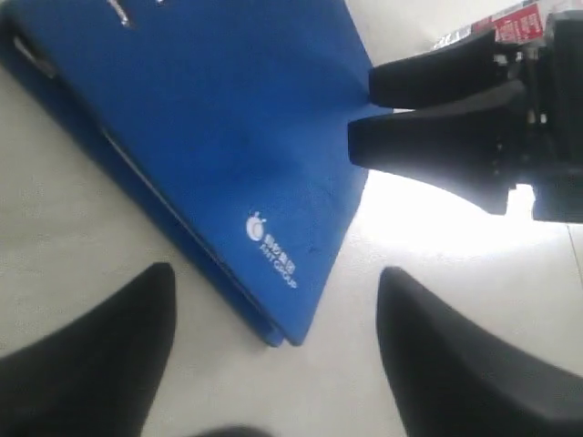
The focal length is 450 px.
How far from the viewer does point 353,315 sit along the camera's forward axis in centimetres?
24.0

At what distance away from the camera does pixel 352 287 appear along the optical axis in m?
0.245

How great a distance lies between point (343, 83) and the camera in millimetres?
248

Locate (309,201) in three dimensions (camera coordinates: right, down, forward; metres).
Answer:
(0.009, 0.002, 0.206)

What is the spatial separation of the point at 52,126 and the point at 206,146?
50 millimetres

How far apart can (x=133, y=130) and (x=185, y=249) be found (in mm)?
48

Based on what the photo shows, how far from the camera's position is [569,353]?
20.74 inches

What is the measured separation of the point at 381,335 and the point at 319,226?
0.092m

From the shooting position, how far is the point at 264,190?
18.5cm

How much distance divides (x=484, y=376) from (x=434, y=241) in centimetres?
27.1

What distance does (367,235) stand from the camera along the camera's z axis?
26.7 centimetres

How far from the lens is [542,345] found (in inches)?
18.21

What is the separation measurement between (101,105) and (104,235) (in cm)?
4.3

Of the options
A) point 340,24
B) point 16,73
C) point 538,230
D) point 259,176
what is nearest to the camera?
point 16,73

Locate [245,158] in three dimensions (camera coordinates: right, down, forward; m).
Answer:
(-0.018, -0.016, 0.180)

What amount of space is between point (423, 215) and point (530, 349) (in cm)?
21.9

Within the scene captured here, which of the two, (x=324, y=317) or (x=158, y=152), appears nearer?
(x=158, y=152)

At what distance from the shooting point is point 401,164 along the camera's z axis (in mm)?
178

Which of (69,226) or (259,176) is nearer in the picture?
(69,226)

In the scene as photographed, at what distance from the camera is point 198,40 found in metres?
0.172

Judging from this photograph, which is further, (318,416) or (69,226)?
(318,416)

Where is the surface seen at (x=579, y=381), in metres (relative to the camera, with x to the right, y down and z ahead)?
(0.044, 0.028, 0.069)

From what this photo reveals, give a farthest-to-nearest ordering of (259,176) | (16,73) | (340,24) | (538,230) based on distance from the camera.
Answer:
(538,230) > (340,24) > (259,176) > (16,73)
